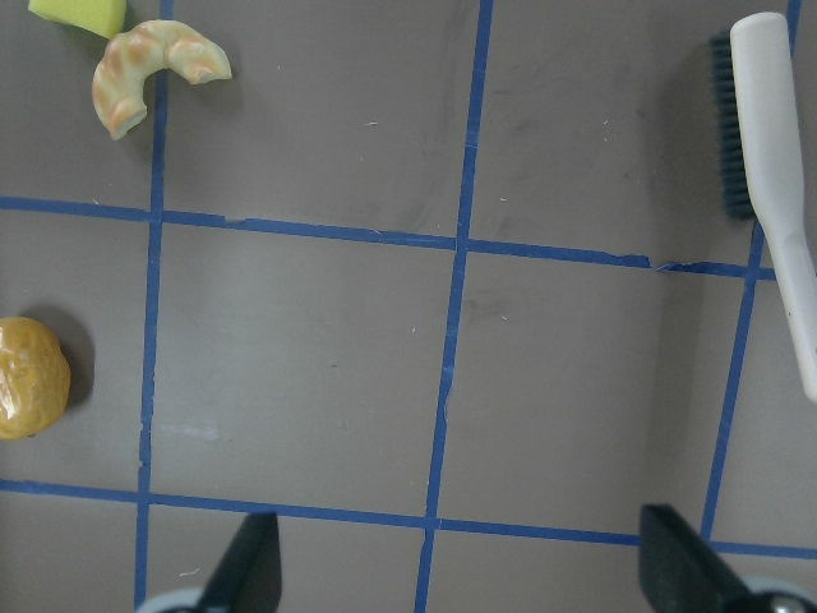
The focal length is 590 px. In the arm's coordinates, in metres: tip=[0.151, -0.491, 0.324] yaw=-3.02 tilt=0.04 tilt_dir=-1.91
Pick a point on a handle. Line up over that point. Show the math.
Handle: pixel (789, 249)
Spot straight below the gripper: (423, 350)
Error right in the picture: about 0.255 m
Error up in the picture: about 0.075 m
Picture right, in the arm's axes = (cos(yaw), sin(yaw)) = (cos(-3.02), sin(-3.02)) = (-0.993, -0.121)
Picture up, in the arm's axes = (-sin(yaw), cos(yaw)) = (0.121, -0.993)
Move = error right * picture right + error up * picture up = 0.255 * (-0.993, -0.121) + 0.075 * (0.121, -0.993) = (-0.244, -0.105) m
Target = tip + move = (0.151, -0.491) + (-0.244, -0.105) = (-0.093, -0.596) m
Length of the move = sqrt((-0.244)^2 + (-0.105)^2) = 0.266 m
Lined up already (within 0.02 m)? 0.266 >= 0.02, so no
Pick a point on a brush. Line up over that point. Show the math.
Brush: pixel (761, 158)
Spot straight below the gripper: (423, 350)
Error right in the picture: about 0.242 m
Error up in the picture: about 0.140 m
Picture right, in the arm's axes = (cos(yaw), sin(yaw)) = (cos(-3.02), sin(-3.02)) = (-0.993, -0.121)
Picture up, in the arm's axes = (-sin(yaw), cos(yaw)) = (0.121, -0.993)
Move = error right * picture right + error up * picture up = 0.242 * (-0.993, -0.121) + 0.140 * (0.121, -0.993) = (-0.223, -0.168) m
Target = tip + move = (0.151, -0.491) + (-0.223, -0.168) = (-0.072, -0.659) m
Length of the move = sqrt((-0.223)^2 + (-0.168)^2) = 0.279 m
Lined up already (within 0.02 m)? 0.279 >= 0.02, so no
